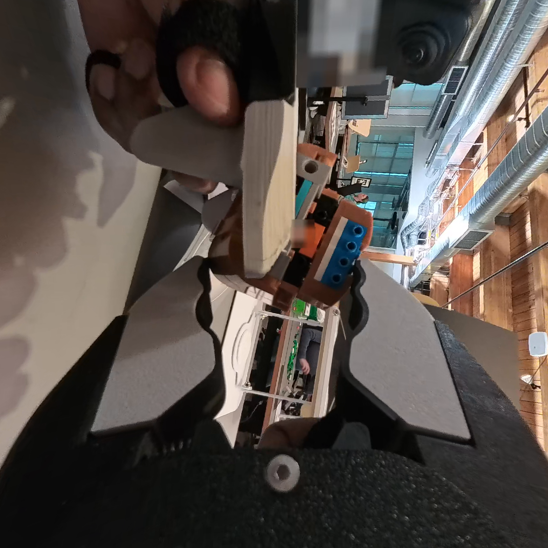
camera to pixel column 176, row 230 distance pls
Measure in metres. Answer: Maybe 0.280 metres.
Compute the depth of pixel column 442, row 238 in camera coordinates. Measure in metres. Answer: About 4.822 metres.
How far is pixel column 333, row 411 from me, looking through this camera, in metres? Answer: Around 0.105 metres.
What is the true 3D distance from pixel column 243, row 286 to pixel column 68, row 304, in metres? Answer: About 0.133 metres.
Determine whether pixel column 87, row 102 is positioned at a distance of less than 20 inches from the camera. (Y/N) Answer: Y
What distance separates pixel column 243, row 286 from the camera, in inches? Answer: The depth is 4.8 inches.
